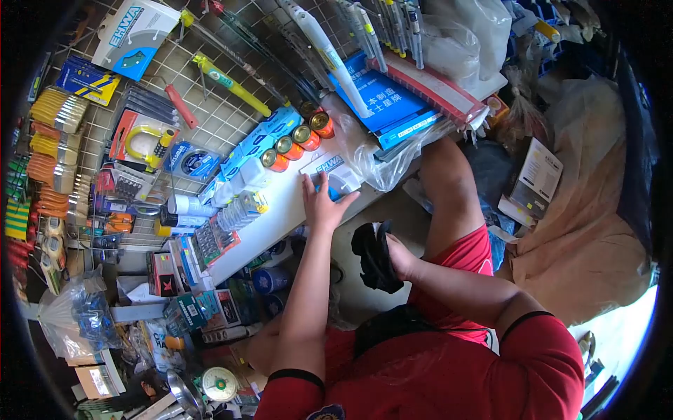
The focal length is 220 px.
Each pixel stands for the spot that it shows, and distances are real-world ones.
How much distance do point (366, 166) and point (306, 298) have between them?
12.70 inches

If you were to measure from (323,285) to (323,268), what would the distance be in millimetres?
39

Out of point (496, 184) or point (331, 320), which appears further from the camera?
point (331, 320)

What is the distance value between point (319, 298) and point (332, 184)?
291 millimetres

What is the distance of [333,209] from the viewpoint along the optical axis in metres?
0.50

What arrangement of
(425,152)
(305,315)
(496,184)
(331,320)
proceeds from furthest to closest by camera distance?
(331,320) > (425,152) > (496,184) > (305,315)

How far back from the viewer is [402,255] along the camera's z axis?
16.33 inches

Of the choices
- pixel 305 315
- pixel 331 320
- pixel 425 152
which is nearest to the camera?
pixel 305 315

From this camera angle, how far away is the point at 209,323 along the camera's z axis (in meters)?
0.66

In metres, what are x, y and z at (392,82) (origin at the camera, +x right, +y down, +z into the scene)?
(0.147, -0.339, 0.469)

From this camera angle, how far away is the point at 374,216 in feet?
2.89

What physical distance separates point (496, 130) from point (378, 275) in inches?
21.59

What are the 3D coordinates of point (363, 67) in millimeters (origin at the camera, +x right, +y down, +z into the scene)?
(78, -414, 506)

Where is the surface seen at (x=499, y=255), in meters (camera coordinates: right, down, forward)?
(0.463, 0.120, 0.472)

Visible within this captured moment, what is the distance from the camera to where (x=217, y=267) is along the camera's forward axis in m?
0.71

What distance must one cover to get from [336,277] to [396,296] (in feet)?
0.84

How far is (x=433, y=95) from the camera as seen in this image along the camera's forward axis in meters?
0.41

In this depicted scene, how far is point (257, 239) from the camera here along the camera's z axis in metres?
0.69

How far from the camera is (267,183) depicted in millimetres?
613

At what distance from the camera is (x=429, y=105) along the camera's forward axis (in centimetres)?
42.8

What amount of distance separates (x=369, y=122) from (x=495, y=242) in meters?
0.48

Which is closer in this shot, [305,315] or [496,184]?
[305,315]
